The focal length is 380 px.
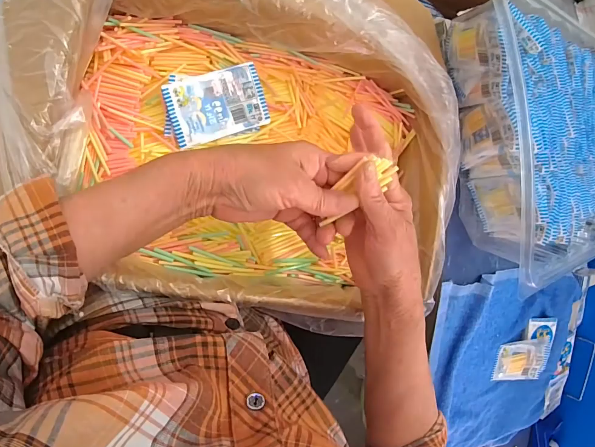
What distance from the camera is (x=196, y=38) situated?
1.152ft

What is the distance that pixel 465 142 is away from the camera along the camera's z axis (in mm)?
414

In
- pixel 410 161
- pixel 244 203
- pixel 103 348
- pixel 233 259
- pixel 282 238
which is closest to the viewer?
pixel 103 348

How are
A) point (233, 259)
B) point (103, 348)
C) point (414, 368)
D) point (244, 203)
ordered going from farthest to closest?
point (233, 259), point (414, 368), point (244, 203), point (103, 348)

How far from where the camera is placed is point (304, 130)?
16.65 inches

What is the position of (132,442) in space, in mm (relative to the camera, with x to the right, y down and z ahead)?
(-81, 110, 151)

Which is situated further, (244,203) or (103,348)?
(244,203)

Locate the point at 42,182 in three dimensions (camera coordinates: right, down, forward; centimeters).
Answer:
(-16.8, -3.1, 20.7)

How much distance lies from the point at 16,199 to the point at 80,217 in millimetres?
49

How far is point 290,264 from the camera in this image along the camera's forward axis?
0.399m

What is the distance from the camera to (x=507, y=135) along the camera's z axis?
351 millimetres

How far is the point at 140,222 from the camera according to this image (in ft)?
0.777

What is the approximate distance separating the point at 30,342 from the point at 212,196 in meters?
0.161

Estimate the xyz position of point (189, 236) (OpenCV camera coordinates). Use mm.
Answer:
(-103, 12, 350)

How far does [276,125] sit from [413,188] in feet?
0.575

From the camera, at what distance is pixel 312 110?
422 millimetres

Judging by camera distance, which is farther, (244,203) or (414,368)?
(414,368)

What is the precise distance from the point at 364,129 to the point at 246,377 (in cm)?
22.7

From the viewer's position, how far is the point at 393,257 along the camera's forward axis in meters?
0.288

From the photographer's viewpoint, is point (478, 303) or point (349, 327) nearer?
point (349, 327)

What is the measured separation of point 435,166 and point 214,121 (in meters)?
0.245

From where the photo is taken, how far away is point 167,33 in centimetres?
33.1

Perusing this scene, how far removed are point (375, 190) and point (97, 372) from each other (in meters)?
0.228
